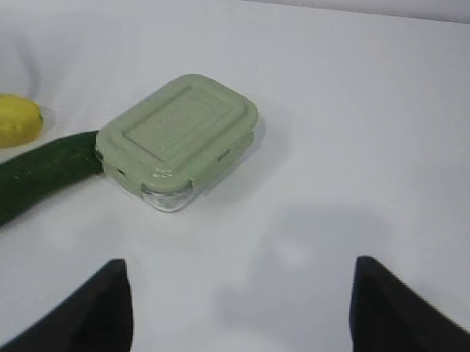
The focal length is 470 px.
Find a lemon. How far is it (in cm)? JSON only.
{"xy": [5, 119], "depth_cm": 45.0}
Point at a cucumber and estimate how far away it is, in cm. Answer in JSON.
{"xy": [16, 182], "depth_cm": 40.3}
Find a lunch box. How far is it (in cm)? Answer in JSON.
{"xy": [180, 138], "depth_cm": 41.2}
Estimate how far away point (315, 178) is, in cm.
46.5
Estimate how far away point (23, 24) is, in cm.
61.9
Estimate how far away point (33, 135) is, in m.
0.476
